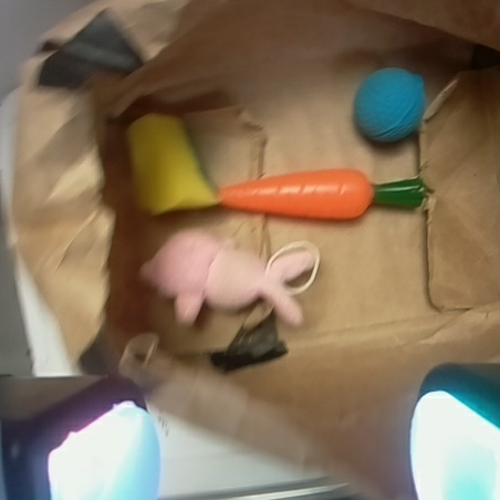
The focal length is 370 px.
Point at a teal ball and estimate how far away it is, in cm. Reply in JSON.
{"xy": [391, 103], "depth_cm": 19.8}
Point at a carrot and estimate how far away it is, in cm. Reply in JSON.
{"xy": [300, 194], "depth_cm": 21.1}
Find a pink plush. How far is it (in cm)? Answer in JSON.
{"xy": [217, 277], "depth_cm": 19.7}
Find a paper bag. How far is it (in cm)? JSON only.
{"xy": [488, 253], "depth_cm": 22.6}
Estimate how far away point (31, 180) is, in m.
0.126
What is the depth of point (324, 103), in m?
0.227
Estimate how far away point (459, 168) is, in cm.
22.4
